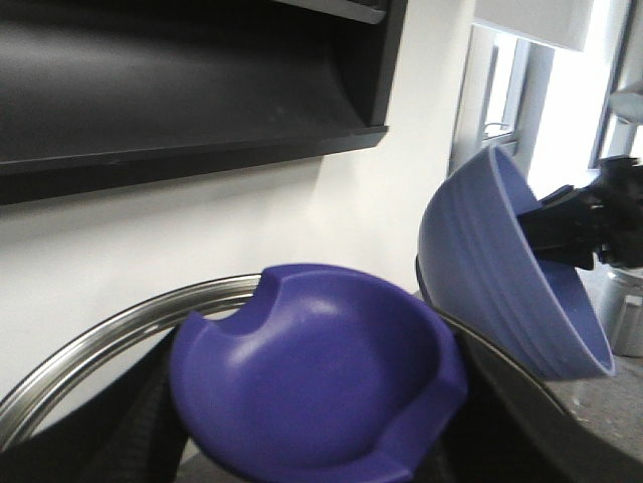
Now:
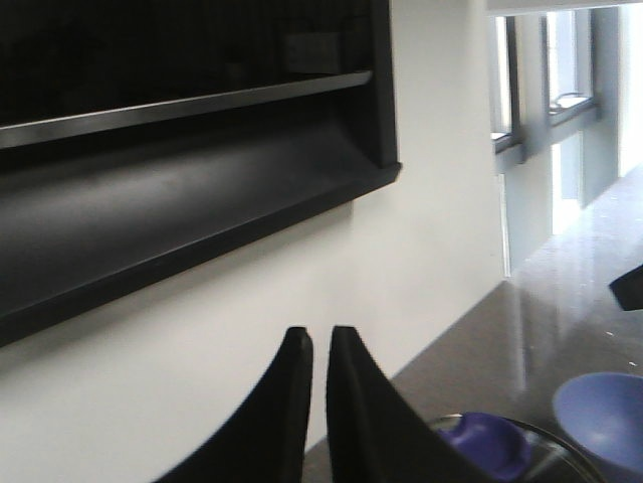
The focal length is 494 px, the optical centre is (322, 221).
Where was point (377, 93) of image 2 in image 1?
[385, 36]
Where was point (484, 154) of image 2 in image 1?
[443, 150]
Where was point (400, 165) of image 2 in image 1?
[386, 128]
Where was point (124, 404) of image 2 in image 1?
[21, 347]
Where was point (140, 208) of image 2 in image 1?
[96, 88]
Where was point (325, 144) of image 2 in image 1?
[314, 83]
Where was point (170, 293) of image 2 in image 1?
[106, 216]
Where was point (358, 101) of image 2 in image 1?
[357, 44]
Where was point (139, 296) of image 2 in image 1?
[66, 211]
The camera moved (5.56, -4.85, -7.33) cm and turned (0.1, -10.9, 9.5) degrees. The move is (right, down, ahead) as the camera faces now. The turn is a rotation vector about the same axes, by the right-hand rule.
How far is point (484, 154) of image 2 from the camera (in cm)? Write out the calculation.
Same point in image 1: (443, 150)
Lens distortion: small
Corrected for the turn = (443, 150) rotated by (-0.1, 10.9, -9.5) degrees = (534, 118)
Shift in x = 534 − 484 = 50 px
Pixels from centre = 534 − 322 = 212 px
Depth = (focal length × move right − pixels from centre × move ahead) ÷ shift = (494 × 5.56 − 212 × (-7.33)) ÷ 50 = (2746.64 − (-1553.96)) ÷ 50 = 4300.6 ÷ 50 = 86.0 cm
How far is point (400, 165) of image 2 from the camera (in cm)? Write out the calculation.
Same point in image 1: (386, 128)
Lens distortion: small
Corrected for the turn = (386, 128) rotated by (-0.1, 10.9, -9.5) degrees = (467, 107)
Shift in x = 467 − 400 = 67 px
Pixels from centre = 467 − 322 = 145 px
Depth = (focal length × move right − pixels from centre × move ahead) ÷ shift = (494 × 5.56 − 145 × (-7.33)) ÷ 67 = (2746.64 − (-1062.85)) ÷ 67 = 3809.49 ÷ 67 = 56.9 cm
